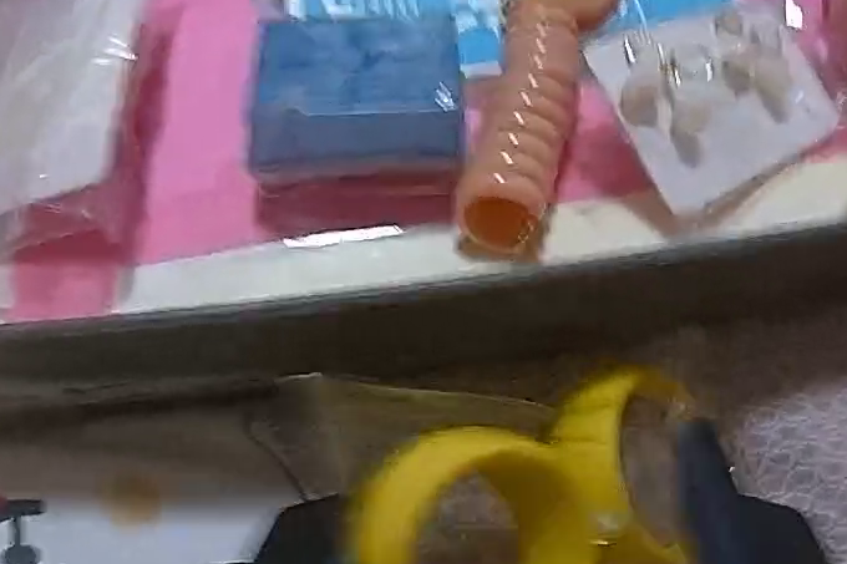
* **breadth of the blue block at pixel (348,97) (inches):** 1.6
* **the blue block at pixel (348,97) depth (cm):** 13.9
